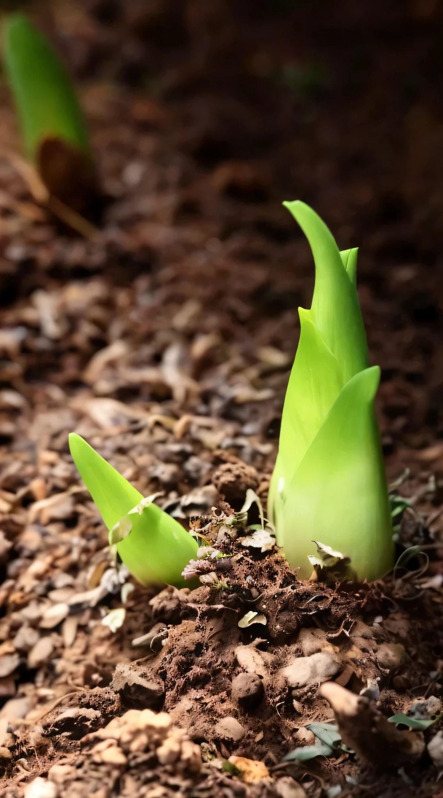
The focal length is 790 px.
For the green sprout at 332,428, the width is 21 mm.
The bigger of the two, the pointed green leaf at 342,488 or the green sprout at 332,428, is the green sprout.
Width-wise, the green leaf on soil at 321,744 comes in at 7 mm.
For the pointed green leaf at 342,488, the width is 22 mm.
